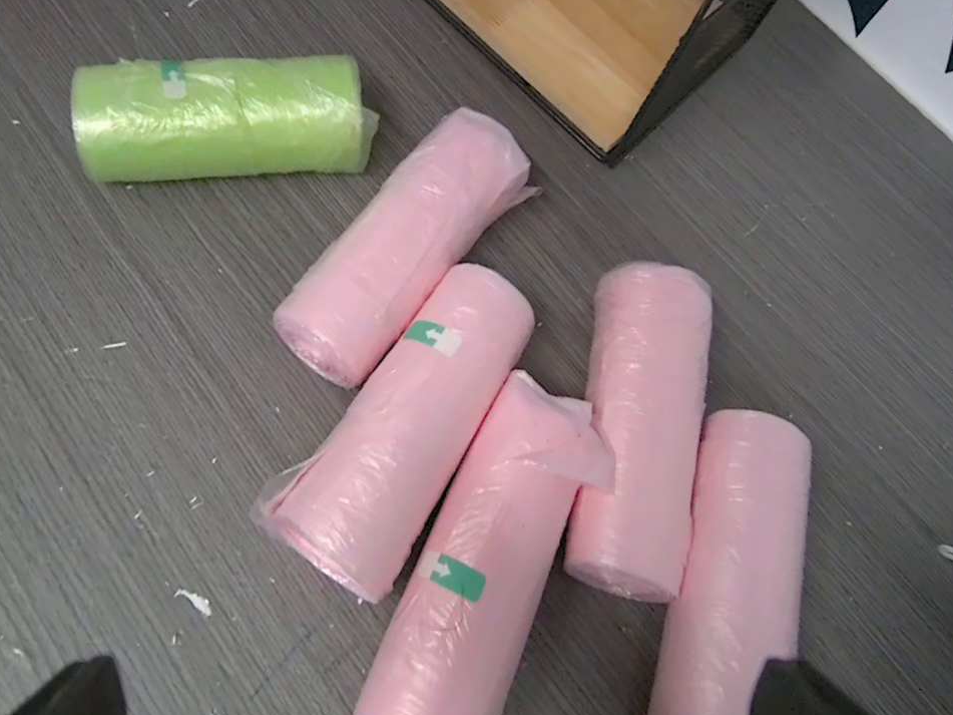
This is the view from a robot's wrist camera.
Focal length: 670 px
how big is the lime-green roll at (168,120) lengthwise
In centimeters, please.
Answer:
13.6 centimetres
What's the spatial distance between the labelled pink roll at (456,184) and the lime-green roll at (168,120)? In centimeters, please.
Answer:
13.6 centimetres
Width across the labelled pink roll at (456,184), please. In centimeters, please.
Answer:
4.6 centimetres
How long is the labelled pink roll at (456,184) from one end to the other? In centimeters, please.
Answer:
14.1 centimetres
